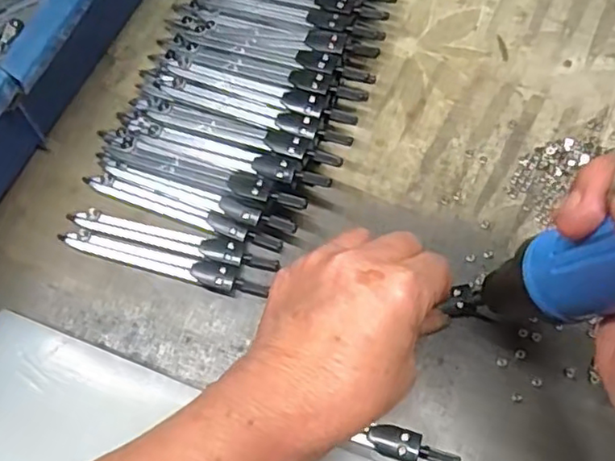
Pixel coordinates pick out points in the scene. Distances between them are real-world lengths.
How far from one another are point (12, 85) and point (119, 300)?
0.116 metres

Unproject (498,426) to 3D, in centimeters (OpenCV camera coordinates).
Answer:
(8.9, 9.1, 28.8)

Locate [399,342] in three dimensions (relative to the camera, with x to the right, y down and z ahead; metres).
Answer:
(0.035, 0.043, 0.237)

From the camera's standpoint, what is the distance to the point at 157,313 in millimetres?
307

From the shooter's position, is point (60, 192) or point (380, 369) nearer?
point (380, 369)

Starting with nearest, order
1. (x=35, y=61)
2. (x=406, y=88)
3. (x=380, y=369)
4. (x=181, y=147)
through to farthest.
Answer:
(x=380, y=369) → (x=35, y=61) → (x=181, y=147) → (x=406, y=88)

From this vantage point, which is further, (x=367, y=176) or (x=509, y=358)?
(x=367, y=176)

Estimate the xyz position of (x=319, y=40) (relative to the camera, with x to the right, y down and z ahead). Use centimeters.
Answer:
(0.7, -10.4, 33.4)

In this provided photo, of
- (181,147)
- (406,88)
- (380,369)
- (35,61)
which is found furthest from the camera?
(406,88)

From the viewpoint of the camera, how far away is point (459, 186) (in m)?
0.335

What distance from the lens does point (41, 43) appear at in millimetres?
281

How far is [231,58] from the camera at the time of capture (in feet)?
1.114

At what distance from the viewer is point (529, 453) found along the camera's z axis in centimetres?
28.4

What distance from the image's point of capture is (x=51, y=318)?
303 mm

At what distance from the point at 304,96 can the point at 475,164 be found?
4.02 inches

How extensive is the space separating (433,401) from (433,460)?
2.7 centimetres

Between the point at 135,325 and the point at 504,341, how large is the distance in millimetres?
182

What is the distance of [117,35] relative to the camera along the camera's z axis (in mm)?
367

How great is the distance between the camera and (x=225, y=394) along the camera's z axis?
235mm

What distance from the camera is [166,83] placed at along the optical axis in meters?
0.338

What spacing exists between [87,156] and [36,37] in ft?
0.249

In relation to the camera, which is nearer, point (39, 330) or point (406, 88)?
point (39, 330)

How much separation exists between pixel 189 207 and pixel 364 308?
4.91 inches
